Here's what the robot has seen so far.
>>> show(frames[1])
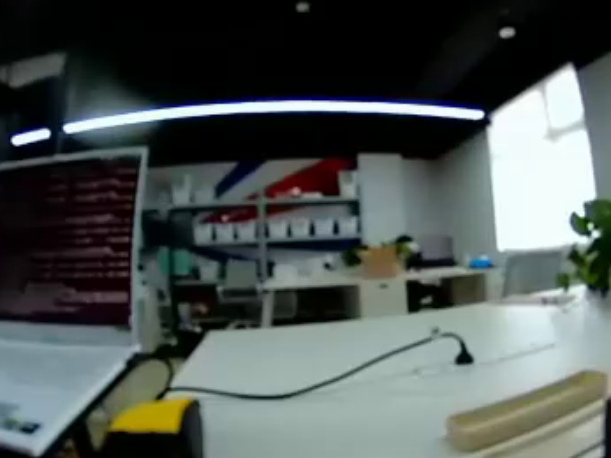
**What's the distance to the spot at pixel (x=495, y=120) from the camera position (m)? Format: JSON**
{"result_m": 3.98}

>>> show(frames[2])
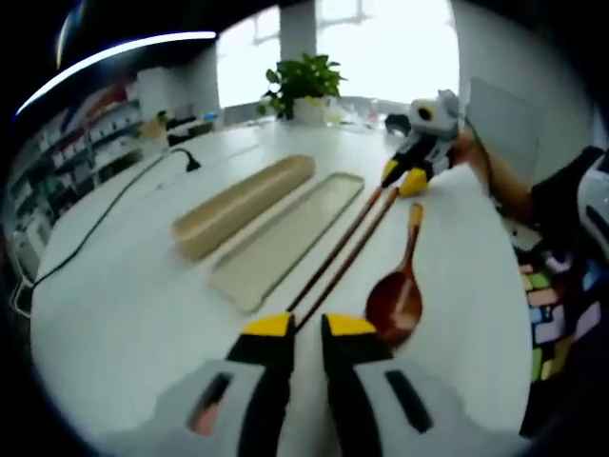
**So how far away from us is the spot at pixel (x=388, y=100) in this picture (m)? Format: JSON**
{"result_m": 1.80}

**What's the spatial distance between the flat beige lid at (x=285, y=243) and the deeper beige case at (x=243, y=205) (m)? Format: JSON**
{"result_m": 0.06}

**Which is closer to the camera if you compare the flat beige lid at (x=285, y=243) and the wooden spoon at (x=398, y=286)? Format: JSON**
{"result": "wooden spoon"}

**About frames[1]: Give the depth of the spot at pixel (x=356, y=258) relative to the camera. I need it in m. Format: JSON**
{"result_m": 3.48}

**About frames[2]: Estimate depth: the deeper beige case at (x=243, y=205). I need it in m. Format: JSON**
{"result_m": 0.20}

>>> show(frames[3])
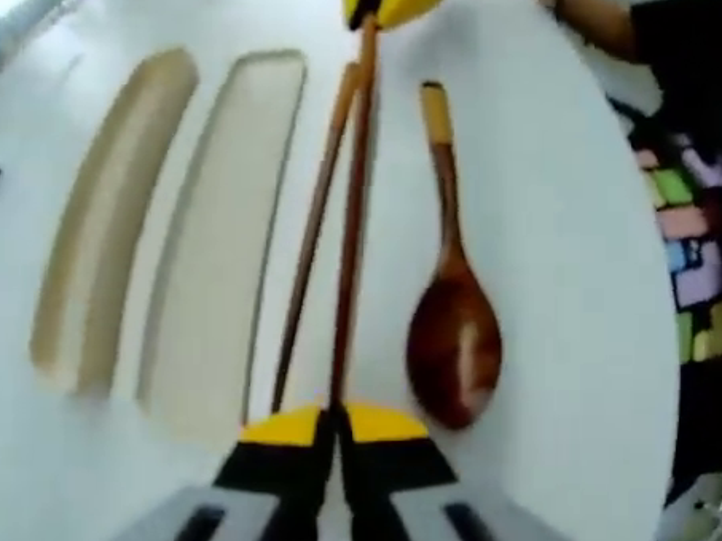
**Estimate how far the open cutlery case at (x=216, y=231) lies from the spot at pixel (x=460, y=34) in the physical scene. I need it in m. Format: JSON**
{"result_m": 0.23}

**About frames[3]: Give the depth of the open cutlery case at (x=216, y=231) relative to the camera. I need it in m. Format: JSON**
{"result_m": 0.15}

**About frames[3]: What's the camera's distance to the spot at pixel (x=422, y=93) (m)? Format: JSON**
{"result_m": 0.17}

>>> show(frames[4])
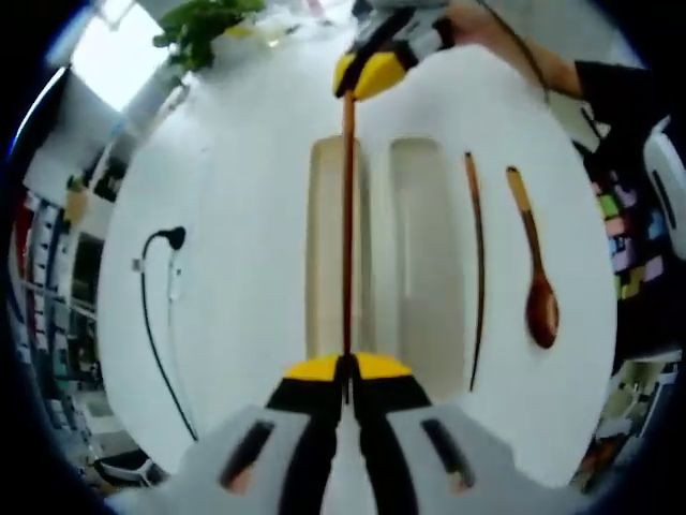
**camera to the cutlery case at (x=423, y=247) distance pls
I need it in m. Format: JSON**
{"result_m": 0.19}

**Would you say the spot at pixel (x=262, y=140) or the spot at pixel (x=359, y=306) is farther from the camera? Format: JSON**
{"result": "spot at pixel (x=262, y=140)"}

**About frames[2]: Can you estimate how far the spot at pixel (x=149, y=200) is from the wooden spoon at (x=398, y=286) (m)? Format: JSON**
{"result_m": 0.40}

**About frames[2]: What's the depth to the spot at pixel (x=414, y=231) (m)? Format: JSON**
{"result_m": 0.18}

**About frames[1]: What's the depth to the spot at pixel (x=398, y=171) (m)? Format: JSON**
{"result_m": 5.37}

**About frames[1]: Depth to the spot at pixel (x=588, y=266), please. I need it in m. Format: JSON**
{"result_m": 0.83}

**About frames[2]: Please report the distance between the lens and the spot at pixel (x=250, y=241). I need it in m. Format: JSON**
{"result_m": 0.18}

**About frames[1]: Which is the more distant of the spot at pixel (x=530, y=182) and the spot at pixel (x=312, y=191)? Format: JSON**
{"result": "spot at pixel (x=312, y=191)"}

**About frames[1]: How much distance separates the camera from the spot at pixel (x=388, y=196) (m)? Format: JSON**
{"result_m": 5.27}

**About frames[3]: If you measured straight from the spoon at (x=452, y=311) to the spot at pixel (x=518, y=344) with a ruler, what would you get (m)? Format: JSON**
{"result_m": 0.04}

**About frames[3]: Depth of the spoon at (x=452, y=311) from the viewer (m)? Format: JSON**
{"result_m": 0.12}

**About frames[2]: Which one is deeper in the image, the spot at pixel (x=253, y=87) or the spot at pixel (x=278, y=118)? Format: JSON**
{"result": "spot at pixel (x=253, y=87)"}

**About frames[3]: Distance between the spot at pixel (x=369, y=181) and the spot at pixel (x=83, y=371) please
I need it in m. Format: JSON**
{"result_m": 0.17}

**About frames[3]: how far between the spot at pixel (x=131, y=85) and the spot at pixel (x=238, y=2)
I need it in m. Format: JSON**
{"result_m": 0.16}

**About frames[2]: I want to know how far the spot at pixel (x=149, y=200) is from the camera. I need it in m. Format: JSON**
{"result_m": 0.28}

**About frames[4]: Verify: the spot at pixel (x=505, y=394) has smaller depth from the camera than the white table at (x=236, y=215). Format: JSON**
{"result": true}

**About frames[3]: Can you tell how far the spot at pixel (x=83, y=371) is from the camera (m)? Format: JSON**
{"result_m": 0.11}

